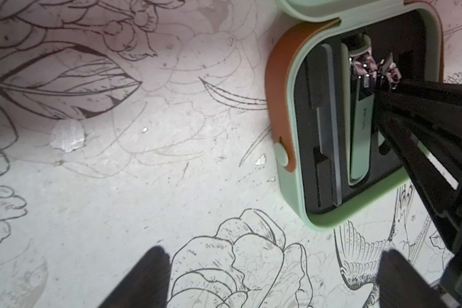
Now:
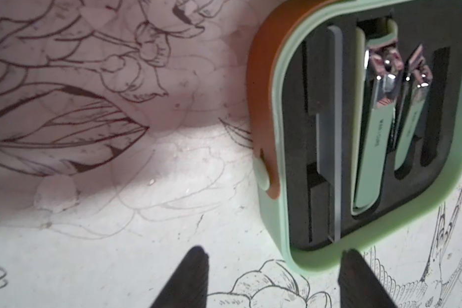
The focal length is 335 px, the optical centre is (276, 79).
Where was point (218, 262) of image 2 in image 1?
[203, 206]
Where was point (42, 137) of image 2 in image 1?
[57, 86]
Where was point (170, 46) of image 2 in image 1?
[157, 15]
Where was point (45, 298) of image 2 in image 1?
[57, 229]
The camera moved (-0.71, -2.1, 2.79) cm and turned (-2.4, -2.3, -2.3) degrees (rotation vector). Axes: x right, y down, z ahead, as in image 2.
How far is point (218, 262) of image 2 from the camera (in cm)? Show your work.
In image 1: (203, 206)
Lens distortion: small, but non-square pixels can throw off triangulation
Estimated depth ≈ 13.8 cm
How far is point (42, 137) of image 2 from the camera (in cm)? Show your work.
In image 1: (57, 86)
Lens distortion: small
Corrected for the turn = (57, 86) rotated by (2.4, 2.3, 2.3) degrees = (76, 64)
Parallax in y = 64 - 137 = -73 px
Pixels from centre = 64 - 79 = -15 px
Depth = (focal length · move down - pixels from centre · move ahead) / parallax = (335 · (-2.1) - (-15) · 2.79) / (-73) = (-703.5 - (-41.85)) / (-73) = -661.65 / (-73) = 9.1 cm
